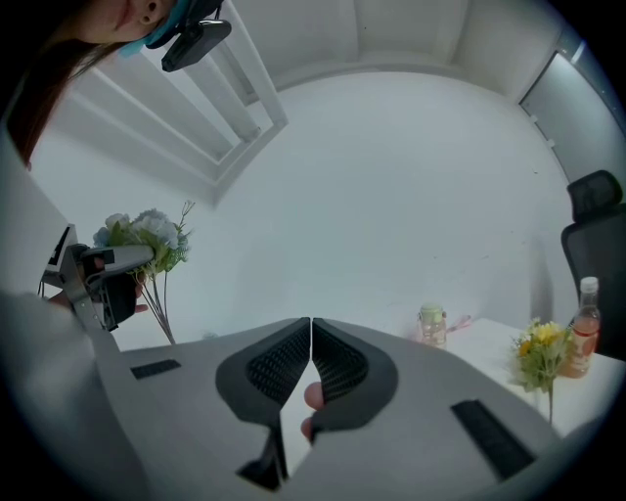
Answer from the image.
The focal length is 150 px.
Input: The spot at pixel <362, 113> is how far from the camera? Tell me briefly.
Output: About 652 mm from the camera.
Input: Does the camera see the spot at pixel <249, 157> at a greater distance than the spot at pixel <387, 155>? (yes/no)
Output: yes
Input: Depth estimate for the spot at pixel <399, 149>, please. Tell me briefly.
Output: 576 mm from the camera.
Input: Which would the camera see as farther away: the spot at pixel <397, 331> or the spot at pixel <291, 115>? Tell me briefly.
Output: I'd go with the spot at pixel <291, 115>.
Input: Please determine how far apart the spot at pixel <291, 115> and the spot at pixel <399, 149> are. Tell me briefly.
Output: About 688 mm.
